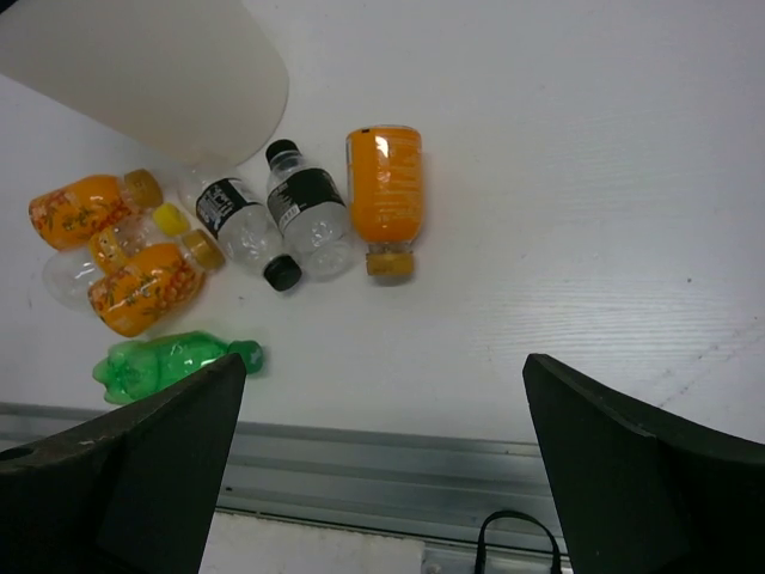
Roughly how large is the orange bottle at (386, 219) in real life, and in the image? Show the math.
Actual size ≈ 11.7 cm
Endpoints: (382, 125), (389, 275)
Size in the image = √((389 − 382)² + (275 − 125)²) = 150 px
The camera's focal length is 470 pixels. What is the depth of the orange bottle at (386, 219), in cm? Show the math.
Distance = focal length × actual size / size in the image = 470 × 11.7 / 150 = 36.7 cm
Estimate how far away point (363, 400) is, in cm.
40.2
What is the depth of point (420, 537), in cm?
36.9
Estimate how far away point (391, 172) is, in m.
0.364
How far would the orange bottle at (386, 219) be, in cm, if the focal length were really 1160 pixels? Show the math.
Distance = focal length × actual size / size in the image = 1160 × 11.7 / 150 = 90.5 cm
